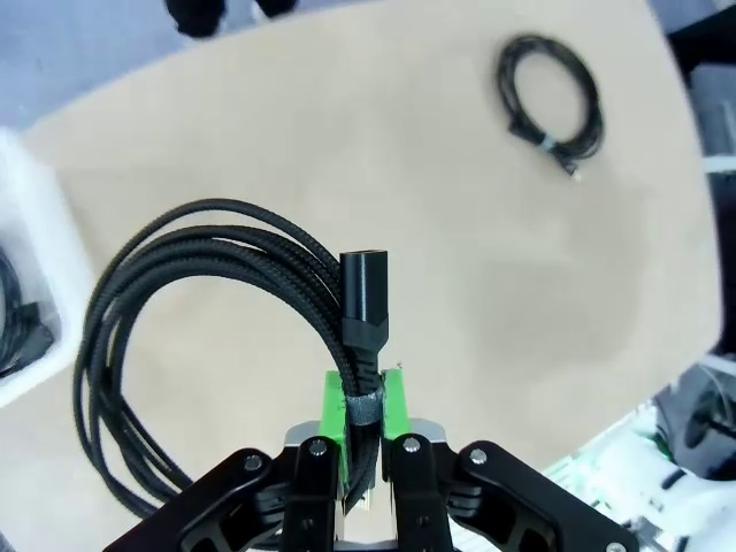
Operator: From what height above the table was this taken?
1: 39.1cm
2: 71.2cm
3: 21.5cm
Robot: 1
